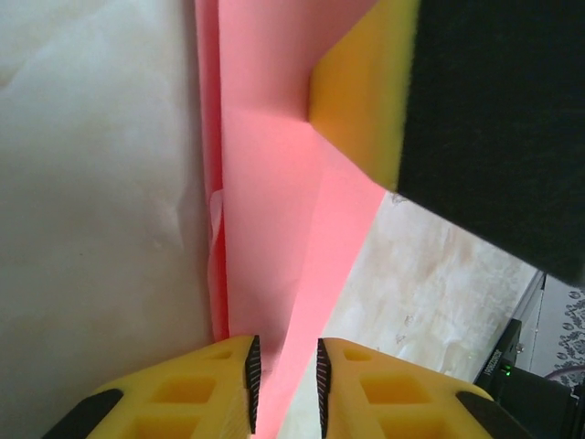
How far are the paper at (274,183) and the spot at (191,281) from each other?
Answer: Measured point to point, the paper at (274,183) and the spot at (191,281) are 1.3 inches apart.
The paper at (274,183) is how far from the camera?
Answer: In this image, the depth of the paper at (274,183) is roughly 3.9 inches.
Is the spot at (191,281) or is the spot at (288,405) the farther one from the camera?
Answer: Of the spot at (191,281) and the spot at (288,405), the camera is farther from the spot at (288,405).
Give me the depth of the spot at (464,425).
Answer: The spot at (464,425) has a depth from the camera of 2.2 inches.
distance camera the spot at (37,268)
Answer: The depth at the spot at (37,268) is 2.4 inches.
Is the spot at (173,230) nearer than 6.6 inches to the camera or not? Answer yes or no.
Answer: yes
What's the range from the camera to the spot at (386,232)?
Answer: Measured from the camera, the spot at (386,232) is 6.0 inches away.
depth of the spot at (245,384)
Answer: The spot at (245,384) appears at a camera distance of 3.1 inches.
